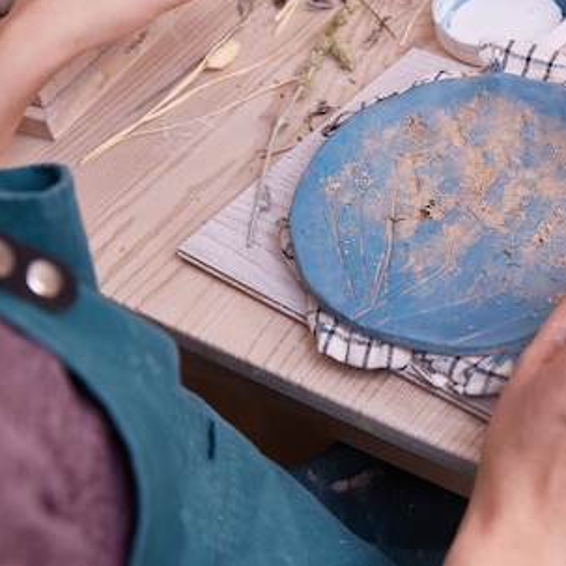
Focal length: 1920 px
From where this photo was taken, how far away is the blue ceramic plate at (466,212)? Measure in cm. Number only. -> 96.4
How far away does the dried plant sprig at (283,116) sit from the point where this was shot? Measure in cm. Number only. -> 105.6
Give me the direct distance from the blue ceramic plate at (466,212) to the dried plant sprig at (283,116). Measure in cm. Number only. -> 14.8
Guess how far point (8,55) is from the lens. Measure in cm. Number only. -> 103.1
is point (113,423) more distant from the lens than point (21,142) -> No
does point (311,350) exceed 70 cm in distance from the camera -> Yes
